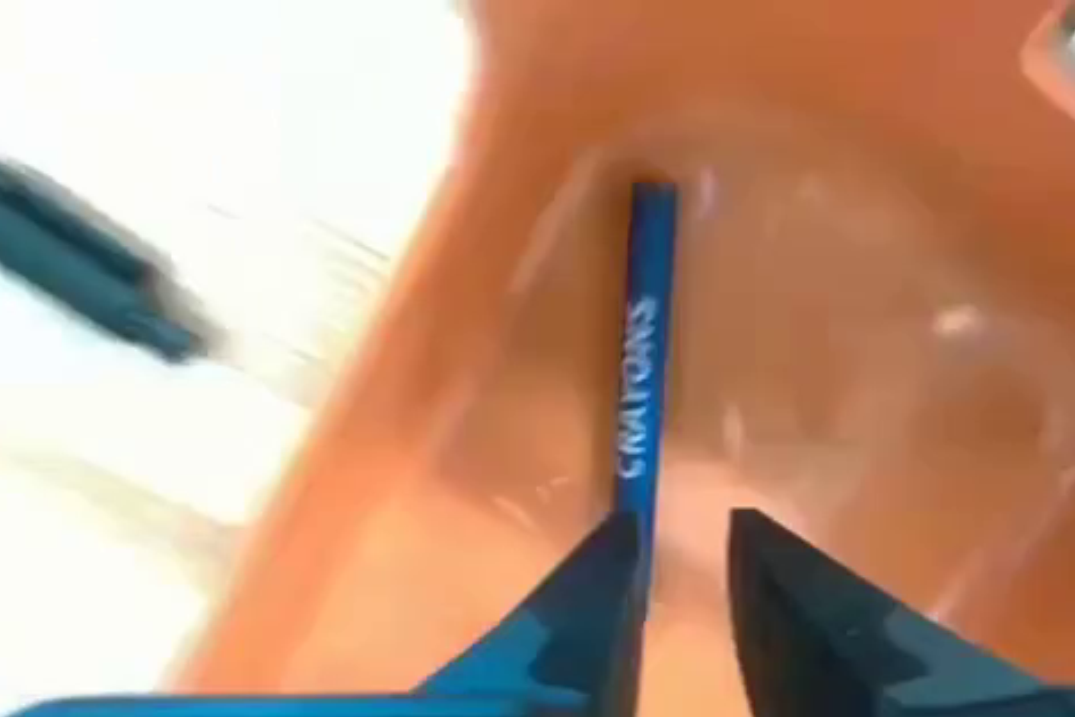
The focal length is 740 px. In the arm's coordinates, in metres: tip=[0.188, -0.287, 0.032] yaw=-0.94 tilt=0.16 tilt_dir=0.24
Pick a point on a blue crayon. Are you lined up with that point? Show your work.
Blue crayon: at (644, 343)
Going straight down, the gripper lands at: (664, 465)
Error right in the picture ≈ -0.005 m
Error up in the picture ≈ 0.025 m
Picture right, in the arm's axes = (cos(yaw), sin(yaw)) = (cos(-0.94), sin(-0.94)) = (0.590, -0.808)
Picture up, in the arm's axes = (-sin(yaw), cos(yaw)) = (0.808, 0.590)
Move = error right × picture right + error up × picture up = -0.005 × (0.590, -0.808) + 0.025 × (0.808, 0.590) = (0.017, 0.019) m
Target = tip + move = (0.188, -0.287) + (0.017, 0.019) = (0.205, -0.268) m
Distance to move = √(0.017² + 0.019²) = 0.025 m
Lined up (within 0.02 m)? 0.025 ≥ 0.02, so no
